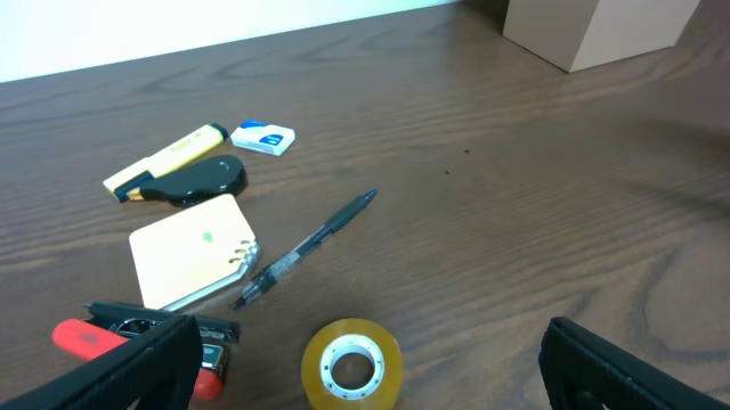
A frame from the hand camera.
remaining gripper advance to the yellow highlighter @ (157, 164)?
A. 14 cm
B. 24 cm
C. 8 cm
Answer:
B
Which direction, left or right, aligns the end effector with the yellow highlighter @ (157, 164)?
A. right
B. left
Answer:
B
Am I supposed to move up or down in my camera frame to point at the tape roll @ (348, 336)?
A. up
B. down
Answer:
B
How far left or right of the fingertips is the pen @ (272, 272)?
A. left: 7 cm
B. right: 7 cm
Answer:
A
Please estimate how far the pen @ (272, 272) lies ahead of the gripper tips along its pointing axis.
A. 14 cm
B. 28 cm
Answer:
A
The tape roll @ (348, 336): left or right of the hand?
A. right
B. left
Answer:
B
What's the z-distance of the tape roll @ (348, 336) from the camera?
A. 12 cm
B. 21 cm
Answer:
B
